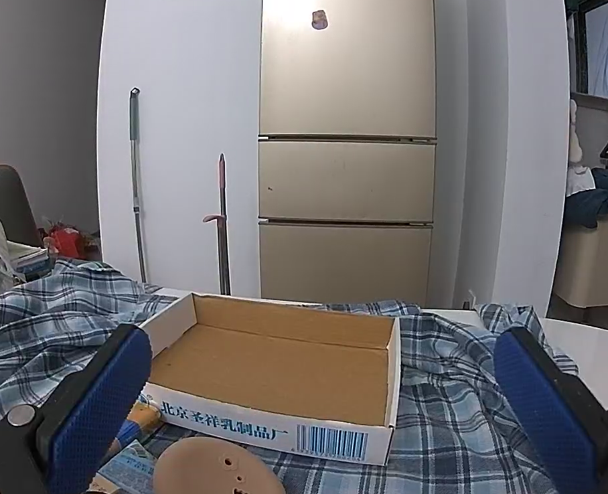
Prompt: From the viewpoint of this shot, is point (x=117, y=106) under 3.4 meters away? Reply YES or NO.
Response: YES

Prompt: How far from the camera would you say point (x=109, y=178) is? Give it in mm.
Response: 1794 millimeters

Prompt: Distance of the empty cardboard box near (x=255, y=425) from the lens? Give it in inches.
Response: 10.8 inches

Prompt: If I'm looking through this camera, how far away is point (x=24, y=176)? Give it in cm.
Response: 262.5 centimeters

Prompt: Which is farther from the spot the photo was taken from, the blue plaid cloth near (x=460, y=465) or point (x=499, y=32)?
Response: point (x=499, y=32)

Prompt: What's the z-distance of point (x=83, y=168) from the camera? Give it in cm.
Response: 337.0 centimeters

